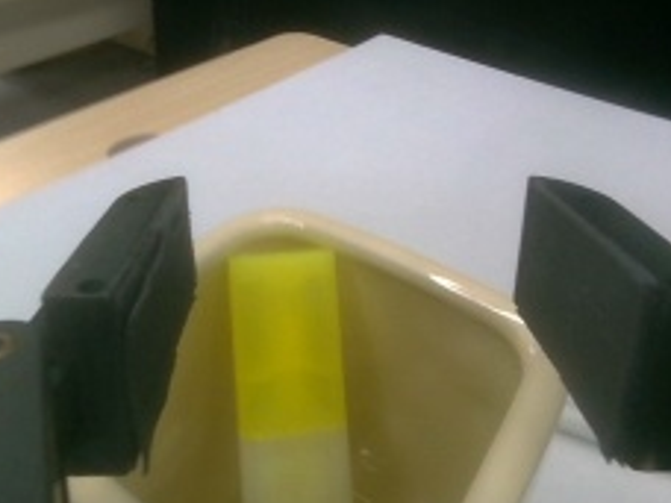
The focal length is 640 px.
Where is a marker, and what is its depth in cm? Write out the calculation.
Position in the image: (286, 348)
Edge pixels: (236, 397), (344, 390)
Size in pixels = sqrt((344 - 236)^2 + (397 - 390)^2) = 108 px
Physical size ≈ 2.4 cm
Distance = focal length * physical size / size in pixels = 640 * 2.4 / 108 = 14.2 cm
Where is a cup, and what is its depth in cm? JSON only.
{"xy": [492, 348], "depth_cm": 13.0}
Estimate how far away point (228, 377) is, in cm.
15.8
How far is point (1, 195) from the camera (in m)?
0.38
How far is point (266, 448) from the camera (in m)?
0.14
